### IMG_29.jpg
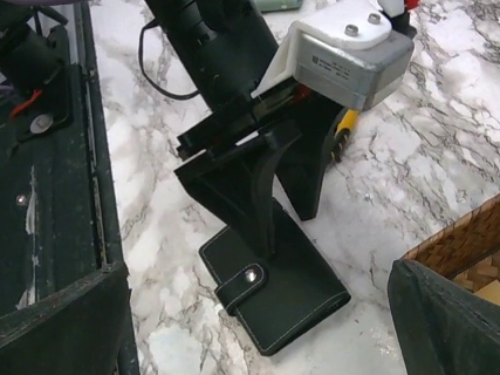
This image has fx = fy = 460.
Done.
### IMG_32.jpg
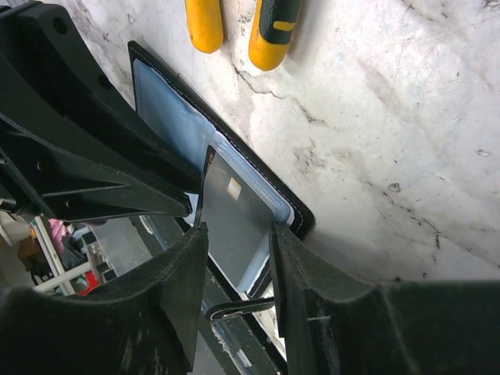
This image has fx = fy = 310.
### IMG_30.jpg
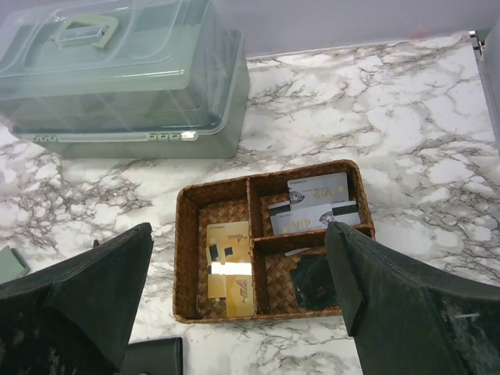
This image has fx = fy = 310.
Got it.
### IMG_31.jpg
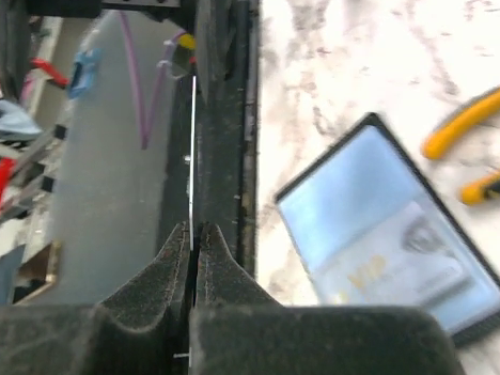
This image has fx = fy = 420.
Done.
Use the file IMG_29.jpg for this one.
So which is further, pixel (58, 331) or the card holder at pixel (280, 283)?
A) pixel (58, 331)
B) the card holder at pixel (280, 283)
B)
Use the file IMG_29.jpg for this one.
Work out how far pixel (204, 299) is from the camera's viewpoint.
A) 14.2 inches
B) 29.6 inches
A)
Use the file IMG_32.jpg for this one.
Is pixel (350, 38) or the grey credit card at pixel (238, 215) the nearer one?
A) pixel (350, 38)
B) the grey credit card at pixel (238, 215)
A)
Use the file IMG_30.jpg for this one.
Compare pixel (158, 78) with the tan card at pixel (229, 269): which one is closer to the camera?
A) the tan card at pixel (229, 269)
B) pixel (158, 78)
B)
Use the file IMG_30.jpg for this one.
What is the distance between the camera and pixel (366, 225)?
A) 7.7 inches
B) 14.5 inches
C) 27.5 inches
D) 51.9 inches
B)
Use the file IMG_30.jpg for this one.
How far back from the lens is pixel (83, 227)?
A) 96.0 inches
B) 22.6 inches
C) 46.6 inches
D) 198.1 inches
B)
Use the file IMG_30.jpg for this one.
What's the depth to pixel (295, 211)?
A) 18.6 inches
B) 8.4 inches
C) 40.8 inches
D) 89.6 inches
A)
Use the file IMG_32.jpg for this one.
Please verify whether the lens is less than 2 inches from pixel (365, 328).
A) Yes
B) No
A)
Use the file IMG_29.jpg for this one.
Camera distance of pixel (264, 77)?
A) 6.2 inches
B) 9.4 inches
B)
